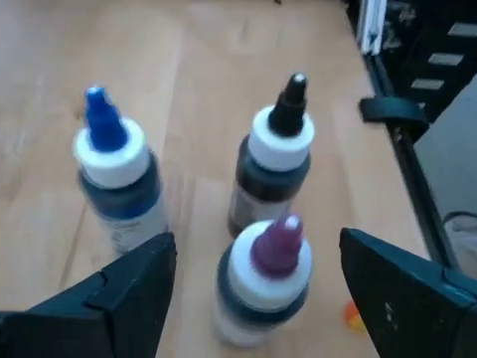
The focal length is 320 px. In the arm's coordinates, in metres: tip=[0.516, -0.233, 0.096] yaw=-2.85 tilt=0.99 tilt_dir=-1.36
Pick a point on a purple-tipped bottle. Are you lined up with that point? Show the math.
Purple-tipped bottle: pixel (265, 270)
Where the gripper would land if lowered straight down: (255, 238)
Error right in the picture ≈ 0.001 m
Error up in the picture ≈ -0.013 m
Picture right, in the arm's axes = (cos(yaw), sin(yaw)) = (cos(-2.85), sin(-2.85)) = (-0.958, -0.287)
Picture up, in the arm's axes = (-sin(yaw), cos(yaw)) = (0.287, -0.958)
Move = error right × picture right + error up × picture up = 0.001 × (-0.958, -0.287) + (-0.013) × (0.287, -0.958) = (-0.005, 0.012) m
New position = tip + move = (0.516, -0.233) + (-0.005, 0.012) = (0.511, -0.221) m
Distance to move = √((-0.005)² + 0.012²) = 0.013 m
Lined up (within 0.02 m)? 0.013 < 0.02, so yes
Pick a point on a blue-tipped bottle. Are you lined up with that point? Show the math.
Blue-tipped bottle: pixel (113, 170)
Where the gripper would land if lowered straight down: (255, 238)
Error right in the picture ≈ -0.053 m
Error up in the picture ≈ 0.026 m
Picture right, in the arm's axes = (cos(yaw), sin(yaw)) = (cos(-2.85), sin(-2.85)) = (-0.958, -0.287)
Picture up, in the arm's axes = (-sin(yaw), cos(yaw)) = (0.287, -0.958)
Move = error right × picture right + error up × picture up = -0.053 × (-0.958, -0.287) + 0.026 × (0.287, -0.958) = (0.058, -0.010) m
New position = tip + move = (0.516, -0.233) + (0.058, -0.010) = (0.574, -0.243) m
Distance to move = √(0.058² + (-0.010)²) = 0.059 m
Lined up (within 0.02 m)? 0.059 ≥ 0.02, so no
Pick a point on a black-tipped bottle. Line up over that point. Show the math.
Black-tipped bottle: pixel (273, 149)
Where the gripper would land if lowered straight down: (255, 238)
Error right in the picture ≈ 0.009 m
Error up in the picture ≈ 0.040 m
Picture right, in the arm's axes = (cos(yaw), sin(yaw)) = (cos(-2.85), sin(-2.85)) = (-0.958, -0.287)
Picture up, in the arm's axes = (-sin(yaw), cos(yaw)) = (0.287, -0.958)
Move = error right × picture right + error up × picture up = 0.009 × (-0.958, -0.287) + 0.040 × (0.287, -0.958) = (0.003, -0.041) m
New position = tip + move = (0.516, -0.233) + (0.003, -0.041) = (0.519, -0.274) m
Distance to move = √(0.003² + (-0.041)²) = 0.041 m
Lined up before the move (within 0.02 m)? 0.041 ≥ 0.02, so no
